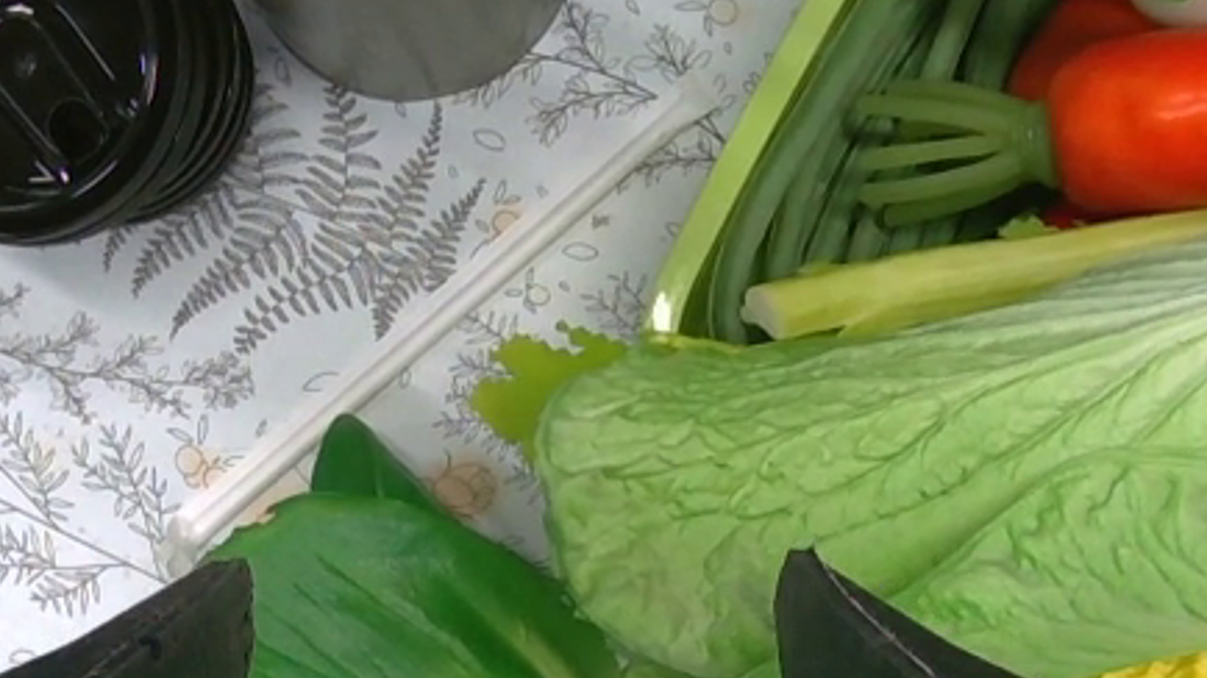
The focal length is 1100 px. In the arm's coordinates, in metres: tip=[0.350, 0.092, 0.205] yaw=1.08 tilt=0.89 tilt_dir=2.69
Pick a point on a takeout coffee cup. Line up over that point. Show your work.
Takeout coffee cup: pixel (31, 51)
Where the gripper would land: (535, 549)
Error right in the picture ≈ -0.128 m
Error up in the picture ≈ 0.119 m
Picture right, in the arm's axes = (cos(yaw), sin(yaw)) = (cos(1.08), sin(1.08)) = (0.471, 0.882)
Picture up, in the arm's axes = (-sin(yaw), cos(yaw)) = (-0.882, 0.471)
Move = error right * picture right + error up * picture up = -0.128 * (0.471, 0.882) + 0.119 * (-0.882, 0.471) = (-0.165, -0.057) m
New position = tip + move = (0.350, 0.092) + (-0.165, -0.057) = (0.185, 0.035) m
Length of the move = sqrt((-0.165)^2 + (-0.057)^2) = 0.175 m
Lined up before moving (within 0.02 m)? 0.175 >= 0.02, so no
